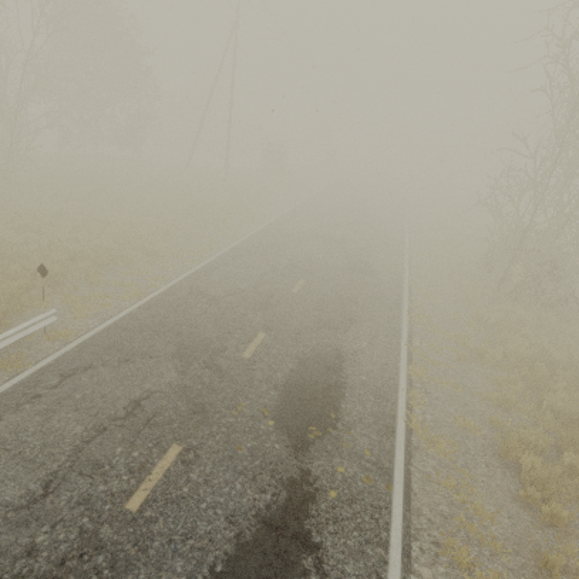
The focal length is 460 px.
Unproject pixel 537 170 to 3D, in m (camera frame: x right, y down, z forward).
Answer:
(8.55, -4.08, 18.08)

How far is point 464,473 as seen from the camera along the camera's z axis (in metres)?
8.68

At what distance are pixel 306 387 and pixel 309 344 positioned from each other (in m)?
2.11

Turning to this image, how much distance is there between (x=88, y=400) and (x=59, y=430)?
3.13ft

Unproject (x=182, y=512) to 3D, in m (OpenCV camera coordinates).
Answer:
(-1.50, 3.16, 5.99)

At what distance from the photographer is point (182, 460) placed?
6.94 m

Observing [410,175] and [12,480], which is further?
[410,175]

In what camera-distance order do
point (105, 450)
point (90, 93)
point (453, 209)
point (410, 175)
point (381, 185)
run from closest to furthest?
1. point (105, 450)
2. point (90, 93)
3. point (453, 209)
4. point (381, 185)
5. point (410, 175)

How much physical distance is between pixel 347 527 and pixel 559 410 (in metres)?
7.98

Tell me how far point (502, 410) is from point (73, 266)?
41.9ft

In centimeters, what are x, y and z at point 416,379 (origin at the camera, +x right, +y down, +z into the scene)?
(311, 231, 1187)

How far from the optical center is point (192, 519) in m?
5.93

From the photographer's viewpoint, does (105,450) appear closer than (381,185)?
Yes

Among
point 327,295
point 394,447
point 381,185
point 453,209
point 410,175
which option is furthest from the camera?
point 410,175

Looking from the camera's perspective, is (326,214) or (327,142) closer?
(326,214)

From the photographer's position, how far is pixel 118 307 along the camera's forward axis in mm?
12168

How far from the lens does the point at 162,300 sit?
1283 cm

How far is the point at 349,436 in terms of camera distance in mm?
8689

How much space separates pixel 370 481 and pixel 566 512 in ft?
10.5

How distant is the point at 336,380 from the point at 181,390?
3.67m

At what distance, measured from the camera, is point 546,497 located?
8.32 metres
